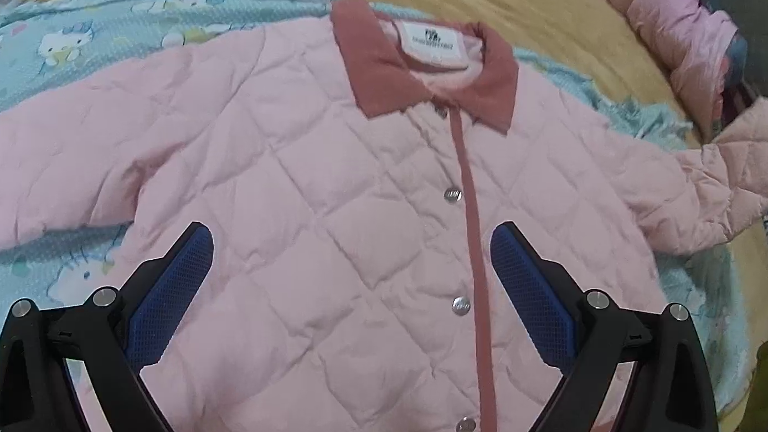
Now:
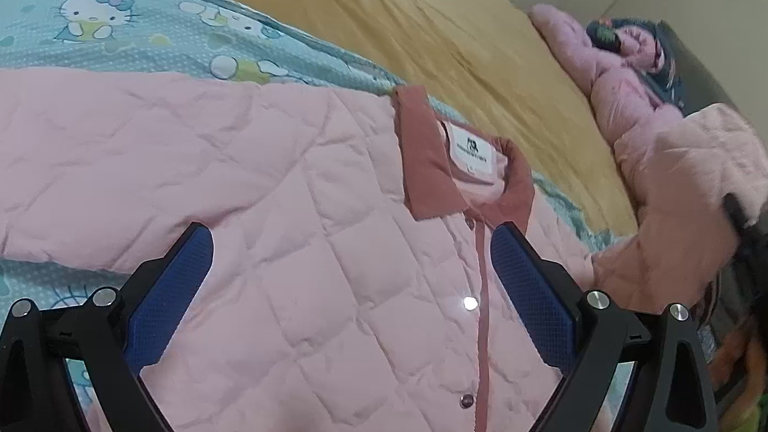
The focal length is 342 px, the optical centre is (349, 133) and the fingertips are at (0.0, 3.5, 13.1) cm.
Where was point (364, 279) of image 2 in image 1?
[316, 185]
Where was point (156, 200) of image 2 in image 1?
[113, 156]
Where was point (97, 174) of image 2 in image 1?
[70, 152]
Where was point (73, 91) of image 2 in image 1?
[51, 103]
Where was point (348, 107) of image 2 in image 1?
[285, 35]
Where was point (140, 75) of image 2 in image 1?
[99, 72]
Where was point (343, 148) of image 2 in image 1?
[279, 71]
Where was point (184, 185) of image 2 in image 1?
[135, 139]
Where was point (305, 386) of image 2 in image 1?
[260, 299]
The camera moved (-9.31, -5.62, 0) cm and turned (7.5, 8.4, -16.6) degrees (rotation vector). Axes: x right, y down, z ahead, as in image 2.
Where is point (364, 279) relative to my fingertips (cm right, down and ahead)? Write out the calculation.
Same point in image 1: (316, 185)
Lens distortion: small
With the camera's turn undone = (316, 185) rotated by (-7.5, -8.4, 16.6) degrees = (242, 214)
Shift in x = 242 - 364 = -122 px
Pixels from centre = 242 - 349 = -107 px
Depth = (focal length * move right - pixels from centre * move ahead) / shift = (342 * (-9.31) - (-107) * 0) / (-122) = (-3184.02 - 0) / (-122) = -3184.02 / (-122) = 26.1 cm
Right of the camera ~ 1.2 cm
Down from the camera ~ 11.9 cm
From the fingertips = (right, down, depth) - fingertips = (1.2, 11.9, 26.1) - (0.0, 3.5, 13.1) = (1.2, 8.4, 13.0) cm
Between the fingers? no
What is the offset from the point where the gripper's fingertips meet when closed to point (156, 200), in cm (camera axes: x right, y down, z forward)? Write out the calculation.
Same point in image 1: (113, 156)
Lens distortion: too large to triangulate
Depth by eye ~ 19.3 cm
Right of the camera ~ -12.4 cm
Down from the camera ~ 4.3 cm
From the fingertips = (right, down, depth) - fingertips = (-12.4, 4.3, 19.3) - (0.0, 3.5, 13.1) = (-12.4, 0.8, 6.2) cm
Between the fingers? no
